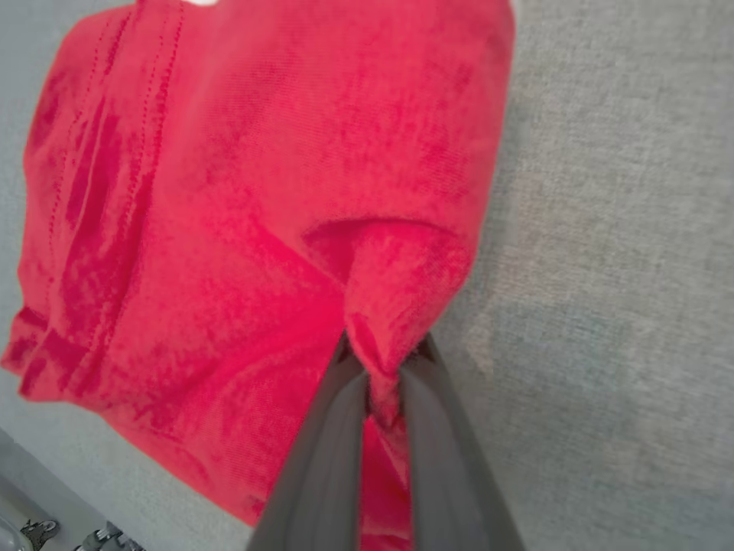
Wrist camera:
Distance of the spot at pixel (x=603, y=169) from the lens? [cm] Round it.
12
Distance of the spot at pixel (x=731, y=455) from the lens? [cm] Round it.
10
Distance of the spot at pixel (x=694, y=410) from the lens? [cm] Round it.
10
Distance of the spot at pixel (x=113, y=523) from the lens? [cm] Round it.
20
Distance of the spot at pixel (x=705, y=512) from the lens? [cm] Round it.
10
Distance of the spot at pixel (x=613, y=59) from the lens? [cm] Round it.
12
